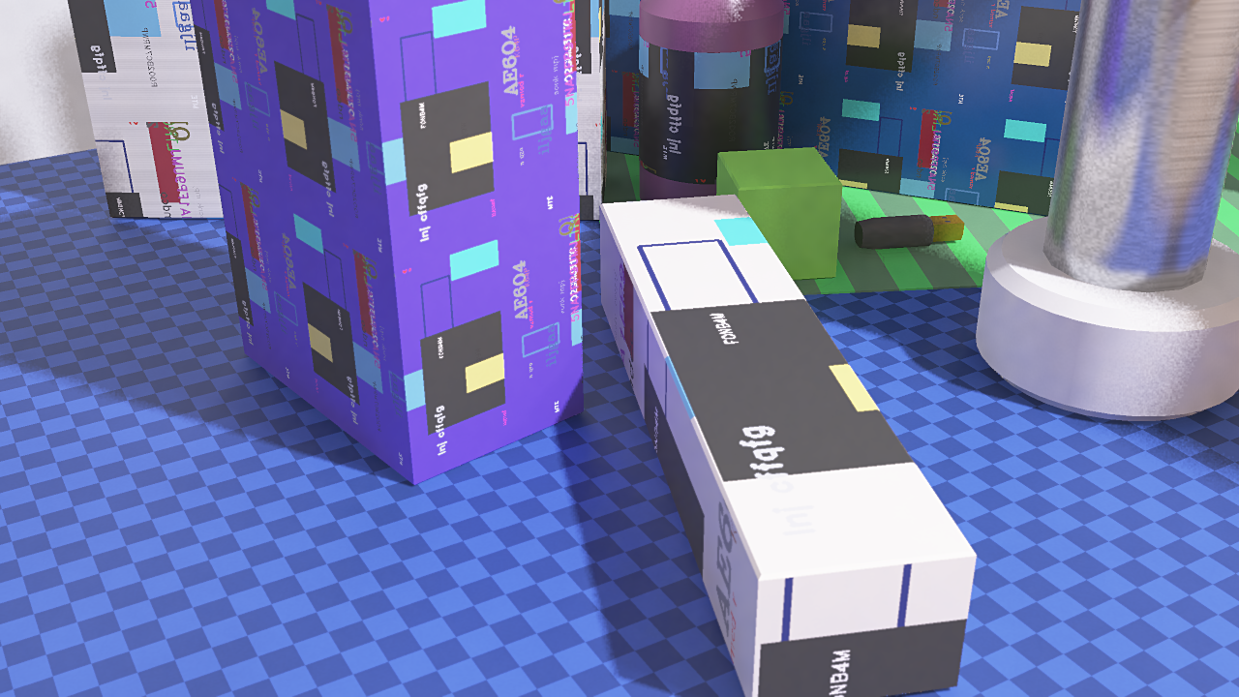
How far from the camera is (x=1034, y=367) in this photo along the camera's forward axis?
15.51 inches

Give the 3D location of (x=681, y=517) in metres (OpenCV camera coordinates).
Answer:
(0.016, 0.043, 0.345)

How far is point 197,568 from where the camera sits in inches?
13.11

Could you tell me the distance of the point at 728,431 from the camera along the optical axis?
0.32 m

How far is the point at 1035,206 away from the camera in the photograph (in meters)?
0.52

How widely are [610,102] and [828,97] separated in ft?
0.31

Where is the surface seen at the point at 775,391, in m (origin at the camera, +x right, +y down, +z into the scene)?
(0.038, 0.011, 0.333)

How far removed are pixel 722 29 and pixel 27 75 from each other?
544 millimetres

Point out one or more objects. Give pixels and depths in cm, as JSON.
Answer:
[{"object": "box", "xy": [780, 463], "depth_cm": 30.5}]

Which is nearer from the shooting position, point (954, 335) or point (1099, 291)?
point (1099, 291)

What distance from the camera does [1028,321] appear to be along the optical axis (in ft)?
1.28

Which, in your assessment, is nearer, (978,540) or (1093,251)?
(978,540)

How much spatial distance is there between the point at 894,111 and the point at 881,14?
0.04m

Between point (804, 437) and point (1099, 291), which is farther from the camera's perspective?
point (1099, 291)

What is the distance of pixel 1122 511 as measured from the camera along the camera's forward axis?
352 mm

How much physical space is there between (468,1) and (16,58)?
62.6cm

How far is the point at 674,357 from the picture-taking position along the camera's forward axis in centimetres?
34.9

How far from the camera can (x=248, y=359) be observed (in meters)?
0.43
